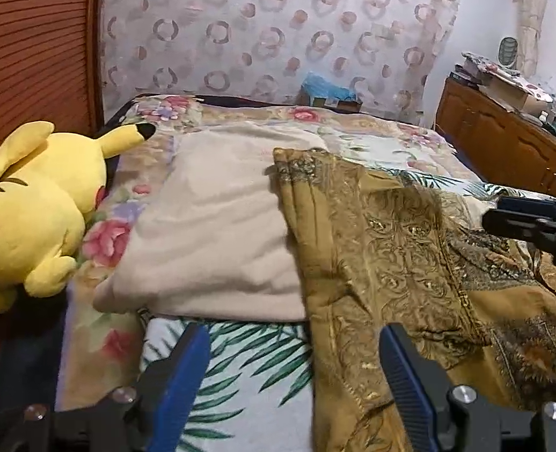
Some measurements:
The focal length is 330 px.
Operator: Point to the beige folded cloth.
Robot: (214, 237)
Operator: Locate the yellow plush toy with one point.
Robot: (27, 215)
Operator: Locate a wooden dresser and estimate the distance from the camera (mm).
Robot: (515, 145), 1474 mm
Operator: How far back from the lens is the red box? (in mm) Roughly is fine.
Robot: No red box in view.
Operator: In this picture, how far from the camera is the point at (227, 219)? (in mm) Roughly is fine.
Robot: 261
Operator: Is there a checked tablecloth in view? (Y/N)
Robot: N.
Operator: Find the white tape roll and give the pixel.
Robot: Not in the image.
